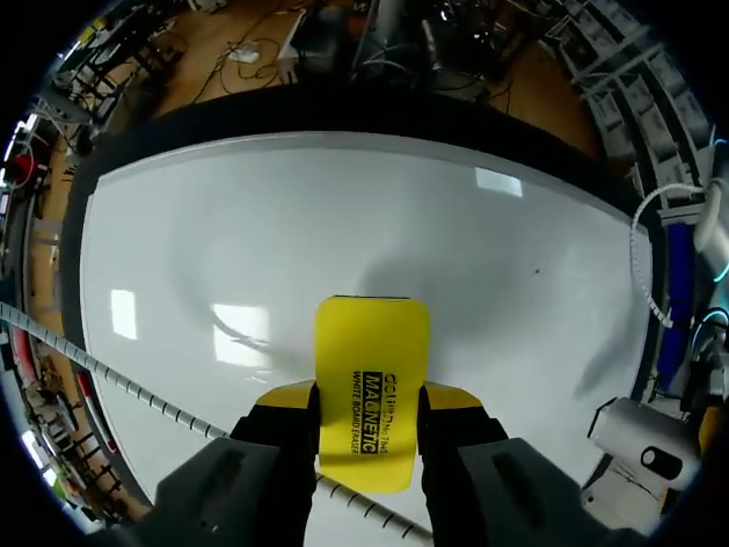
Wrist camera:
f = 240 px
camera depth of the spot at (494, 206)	174 millimeters.
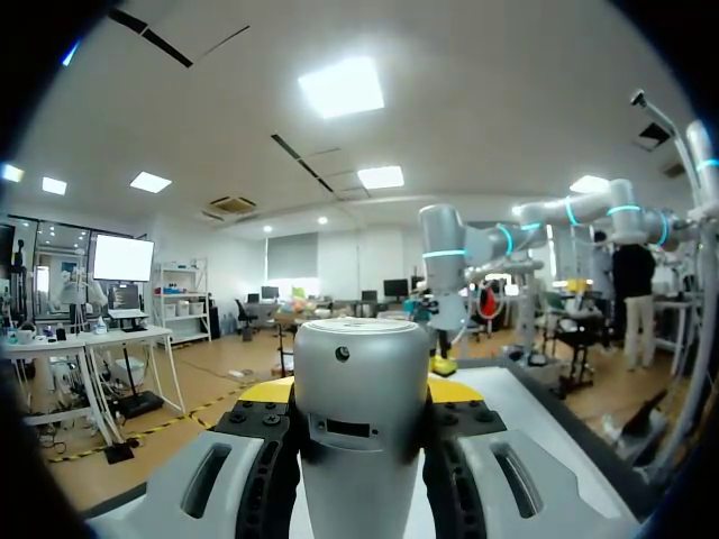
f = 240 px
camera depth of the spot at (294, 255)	5680 millimeters.
